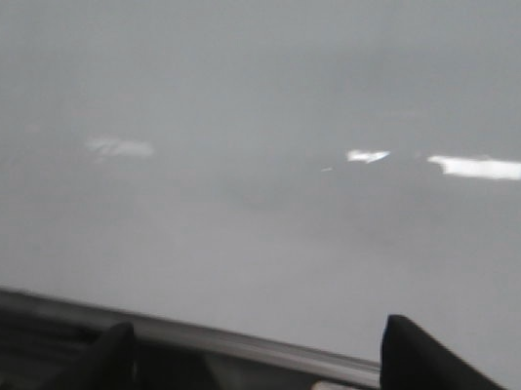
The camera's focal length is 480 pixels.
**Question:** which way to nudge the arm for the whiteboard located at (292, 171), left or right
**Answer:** Right.

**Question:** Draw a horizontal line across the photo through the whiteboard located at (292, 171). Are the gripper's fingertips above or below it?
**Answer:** Below.

